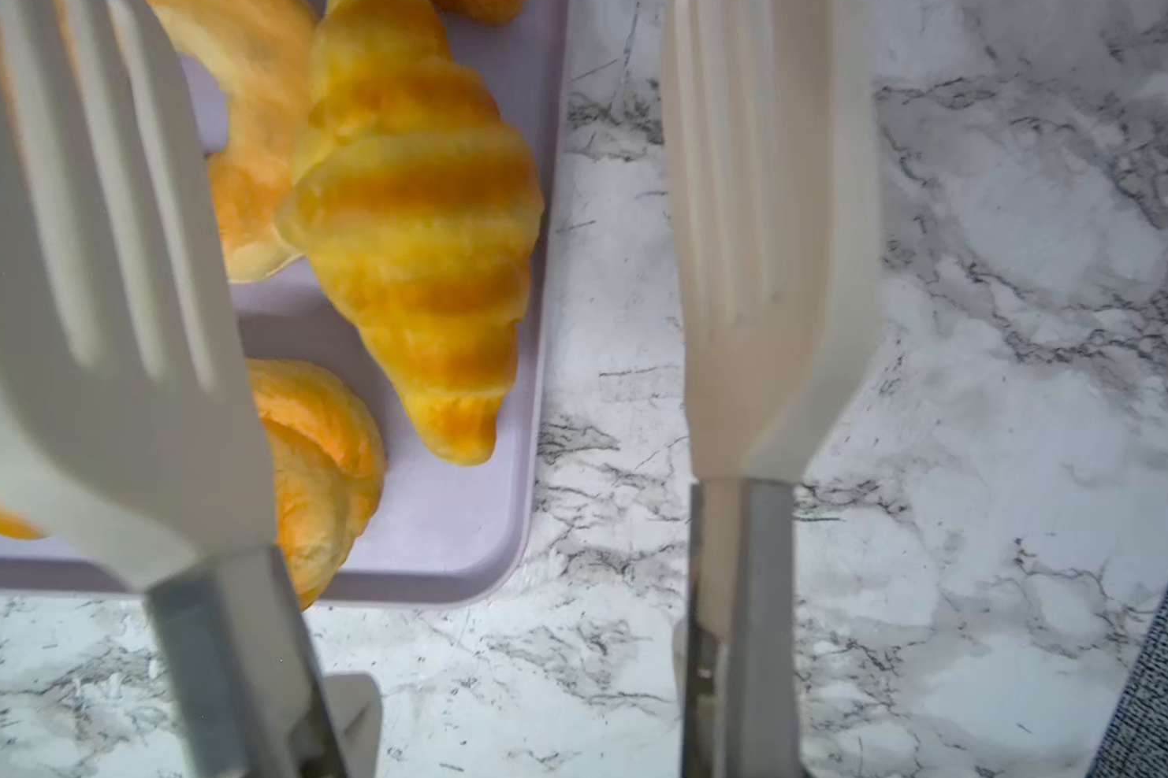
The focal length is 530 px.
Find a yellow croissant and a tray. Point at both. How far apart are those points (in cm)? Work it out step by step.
Yellow croissant: at (411, 212), depth ≈ 14.2 cm
Tray: at (421, 563), depth ≈ 22.3 cm
Difference across the image ≈ 11.2 cm
Depth difference = 22.3 − 14.2 = 8.1 cm
Total distance = √(difference across the image² + depth difference²) = √(11.2² + 8.1²) = 13.8 cm
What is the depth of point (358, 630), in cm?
23.0
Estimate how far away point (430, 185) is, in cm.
14.3
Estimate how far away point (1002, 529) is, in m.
0.250
